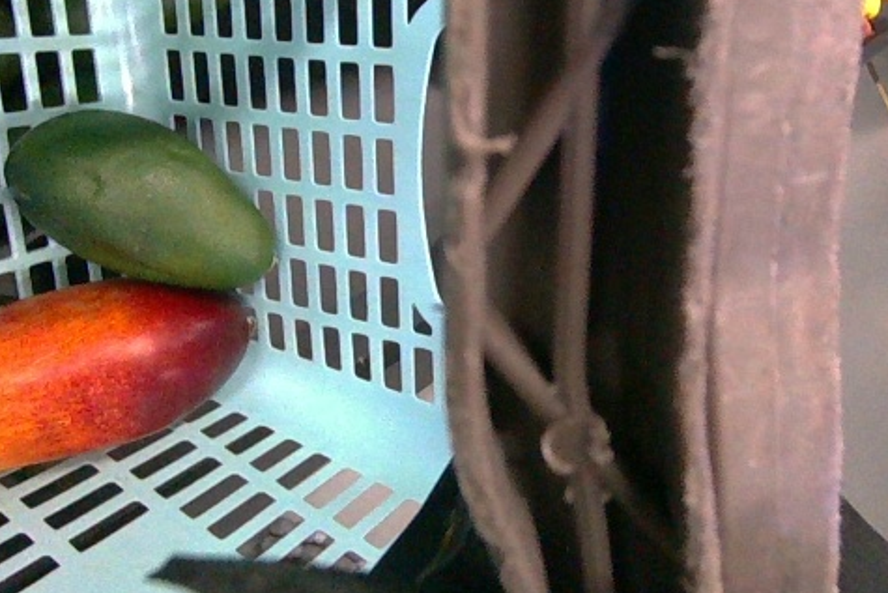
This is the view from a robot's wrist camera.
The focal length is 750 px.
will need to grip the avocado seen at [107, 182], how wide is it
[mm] Something like 55 millimeters.
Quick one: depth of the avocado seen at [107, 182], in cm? The avocado seen at [107, 182] sits about 26.5 centimeters away.
